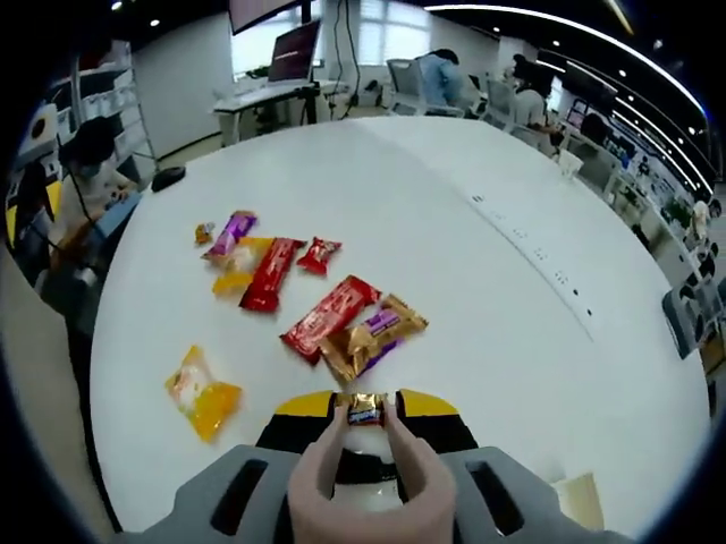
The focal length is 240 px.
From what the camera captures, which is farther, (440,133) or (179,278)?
(440,133)

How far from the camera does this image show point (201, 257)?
217 mm

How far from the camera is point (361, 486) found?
114mm

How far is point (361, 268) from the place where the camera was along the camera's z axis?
0.751 ft

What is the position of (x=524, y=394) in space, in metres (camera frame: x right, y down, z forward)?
(0.131, 0.095, 0.152)

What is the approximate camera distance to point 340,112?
10.960 feet

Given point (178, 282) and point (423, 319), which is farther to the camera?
point (178, 282)

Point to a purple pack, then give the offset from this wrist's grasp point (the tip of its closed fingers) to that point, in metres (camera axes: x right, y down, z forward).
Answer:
(230, 232), offset (-0.163, -0.109, 0.107)

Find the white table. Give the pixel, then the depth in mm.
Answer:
(488, 285), 221 mm

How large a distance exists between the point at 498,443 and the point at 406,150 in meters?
0.486

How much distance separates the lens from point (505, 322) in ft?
0.639

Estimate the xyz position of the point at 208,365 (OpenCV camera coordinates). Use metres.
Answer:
(-0.132, 0.070, 0.160)

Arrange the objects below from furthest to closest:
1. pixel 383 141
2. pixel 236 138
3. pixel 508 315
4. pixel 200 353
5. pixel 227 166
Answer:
pixel 236 138 > pixel 383 141 > pixel 227 166 > pixel 508 315 > pixel 200 353

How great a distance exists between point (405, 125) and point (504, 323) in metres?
0.598

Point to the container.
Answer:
(581,499)

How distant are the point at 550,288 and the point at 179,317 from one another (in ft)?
1.322

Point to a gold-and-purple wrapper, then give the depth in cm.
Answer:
(368, 337), 15.9 cm

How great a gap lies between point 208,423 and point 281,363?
0.078m

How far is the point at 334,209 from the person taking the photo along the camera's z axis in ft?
0.946

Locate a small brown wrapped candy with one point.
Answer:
[365,409]

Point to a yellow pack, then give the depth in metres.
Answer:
[202,393], 0.129 metres

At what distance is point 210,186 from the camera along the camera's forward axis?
343 mm

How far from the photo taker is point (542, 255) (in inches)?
10.05
